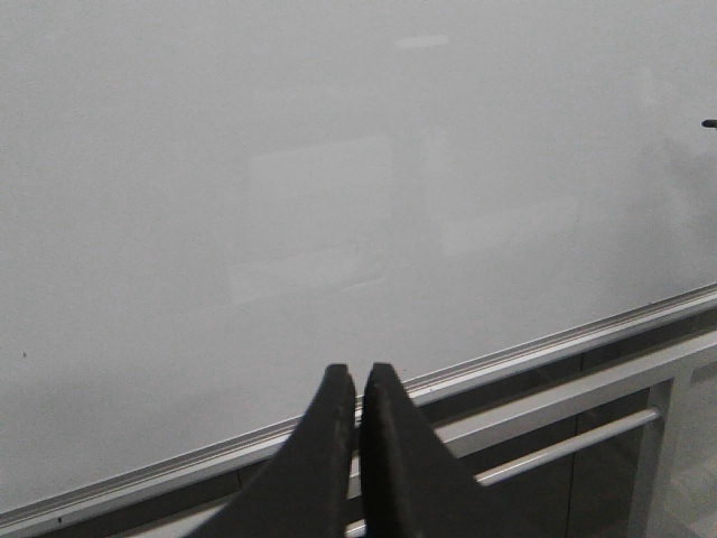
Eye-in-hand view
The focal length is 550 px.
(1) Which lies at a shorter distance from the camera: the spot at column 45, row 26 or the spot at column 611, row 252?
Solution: The spot at column 45, row 26
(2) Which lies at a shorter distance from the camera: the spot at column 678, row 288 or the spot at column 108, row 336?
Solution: The spot at column 108, row 336
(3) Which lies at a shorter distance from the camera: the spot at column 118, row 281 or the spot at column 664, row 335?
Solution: The spot at column 118, row 281
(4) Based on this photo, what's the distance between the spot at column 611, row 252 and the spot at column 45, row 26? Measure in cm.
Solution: 33.1 centimetres
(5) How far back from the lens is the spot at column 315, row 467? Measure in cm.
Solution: 7.5 centimetres
